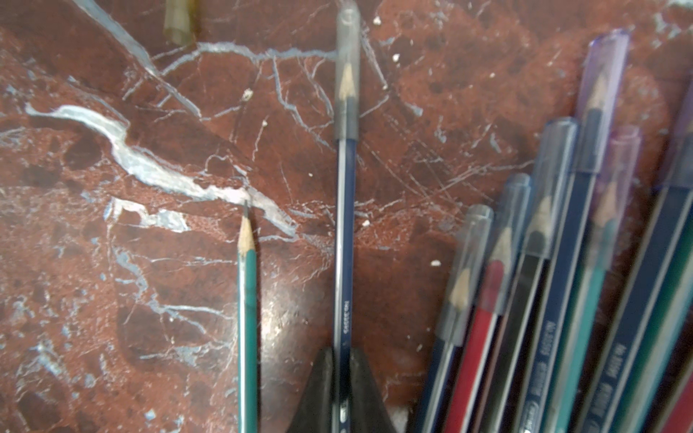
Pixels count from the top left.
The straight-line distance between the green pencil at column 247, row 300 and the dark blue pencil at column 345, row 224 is forty-eight millimetres.
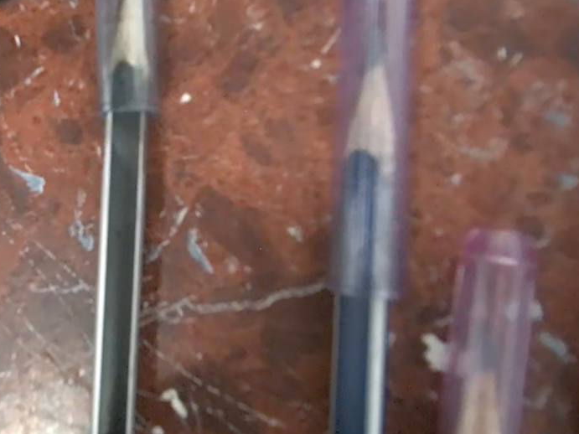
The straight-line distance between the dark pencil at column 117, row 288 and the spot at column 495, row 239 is fifty-five millimetres.
